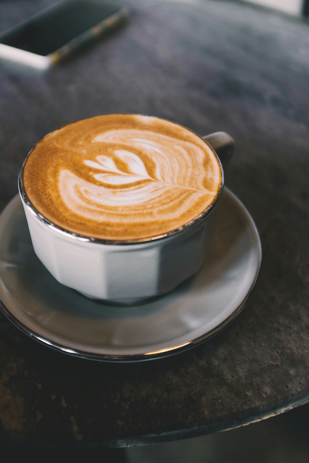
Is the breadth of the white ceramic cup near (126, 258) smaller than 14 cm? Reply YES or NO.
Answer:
YES
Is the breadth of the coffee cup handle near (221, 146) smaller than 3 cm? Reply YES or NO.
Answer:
YES
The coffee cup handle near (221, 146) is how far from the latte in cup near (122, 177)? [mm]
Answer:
That's roughly 64 mm.
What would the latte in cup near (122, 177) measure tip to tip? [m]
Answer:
It's about 0.099 m long.
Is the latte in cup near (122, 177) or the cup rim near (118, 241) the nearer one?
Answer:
The cup rim sits closer.
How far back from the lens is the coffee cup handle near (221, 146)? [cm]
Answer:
Maybe 32.4 cm.
